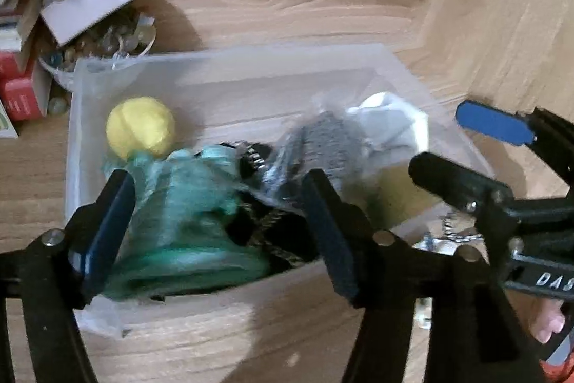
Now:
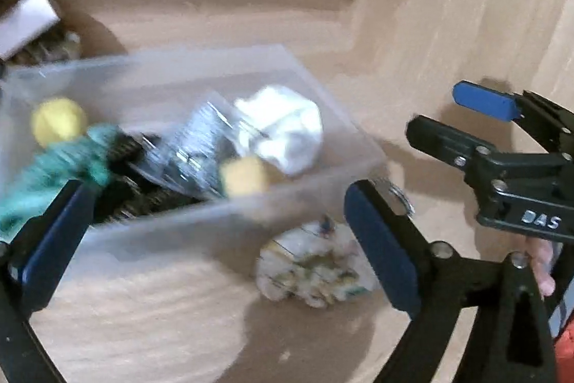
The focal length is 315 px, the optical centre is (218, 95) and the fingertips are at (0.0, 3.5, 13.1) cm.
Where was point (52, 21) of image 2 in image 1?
[123, 1]
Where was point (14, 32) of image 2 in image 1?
[76, 12]
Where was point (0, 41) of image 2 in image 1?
[59, 23]
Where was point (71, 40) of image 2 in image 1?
[146, 25]
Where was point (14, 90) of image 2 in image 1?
[83, 85]
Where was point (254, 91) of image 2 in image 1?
[358, 96]
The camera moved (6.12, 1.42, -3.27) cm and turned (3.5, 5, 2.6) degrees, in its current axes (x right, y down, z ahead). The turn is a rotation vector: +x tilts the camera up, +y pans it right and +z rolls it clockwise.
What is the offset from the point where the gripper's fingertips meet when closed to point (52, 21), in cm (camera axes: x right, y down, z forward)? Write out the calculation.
Same point in image 1: (123, 1)
Lens distortion: too large to triangulate
Depth by eye: about 26.4 cm
Right of the camera: about -15.9 cm
Down from the camera: about -7.0 cm
From the fingertips = (right, down, depth) - fingertips = (-15.9, -7.0, 26.4) - (0.0, 3.5, 13.1) = (-15.9, -10.5, 13.3) cm
Is that point where the fingertips would close? no
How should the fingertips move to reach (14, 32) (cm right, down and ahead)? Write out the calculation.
Same point in image 1: (76, 12)
Lens distortion: too large to triangulate
Depth by eye: about 24.7 cm
Right of the camera: about -19.4 cm
Down from the camera: about -6.0 cm
From the fingertips = (right, down, depth) - fingertips = (-19.4, -6.0, 24.7) - (0.0, 3.5, 13.1) = (-19.4, -9.5, 11.6) cm
Is that point where the fingertips would close? no
